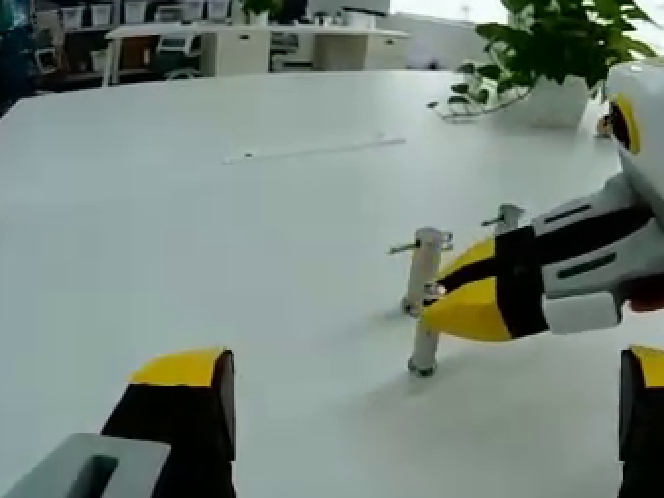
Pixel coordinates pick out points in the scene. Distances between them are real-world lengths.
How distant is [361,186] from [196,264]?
0.756 feet

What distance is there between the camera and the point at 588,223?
0.176m

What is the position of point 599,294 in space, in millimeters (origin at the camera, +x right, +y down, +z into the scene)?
(104, 22, 140)

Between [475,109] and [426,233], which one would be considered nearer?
[426,233]

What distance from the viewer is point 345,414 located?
9.01 inches

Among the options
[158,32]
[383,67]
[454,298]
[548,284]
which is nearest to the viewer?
[548,284]

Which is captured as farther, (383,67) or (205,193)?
(383,67)

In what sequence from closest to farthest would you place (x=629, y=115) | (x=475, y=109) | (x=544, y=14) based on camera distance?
1. (x=629, y=115)
2. (x=544, y=14)
3. (x=475, y=109)

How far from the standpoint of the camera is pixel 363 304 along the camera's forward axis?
313 mm

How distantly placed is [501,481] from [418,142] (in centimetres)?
54.5

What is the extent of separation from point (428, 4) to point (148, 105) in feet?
11.987

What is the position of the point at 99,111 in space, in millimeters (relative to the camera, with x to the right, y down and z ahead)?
(-481, -242, 708)

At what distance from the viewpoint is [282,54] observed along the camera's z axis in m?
4.202

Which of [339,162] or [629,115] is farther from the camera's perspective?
[339,162]

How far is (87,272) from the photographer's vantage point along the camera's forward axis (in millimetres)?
316

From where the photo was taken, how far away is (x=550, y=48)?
0.679 m

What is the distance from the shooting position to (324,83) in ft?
3.259

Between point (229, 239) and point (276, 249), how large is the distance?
4.7cm

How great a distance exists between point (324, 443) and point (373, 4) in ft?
16.176

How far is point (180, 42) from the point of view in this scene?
3934 millimetres

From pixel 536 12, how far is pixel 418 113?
0.358m

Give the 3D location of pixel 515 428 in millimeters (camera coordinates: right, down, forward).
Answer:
(100, 110, 212)

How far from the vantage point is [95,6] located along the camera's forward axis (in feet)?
12.440
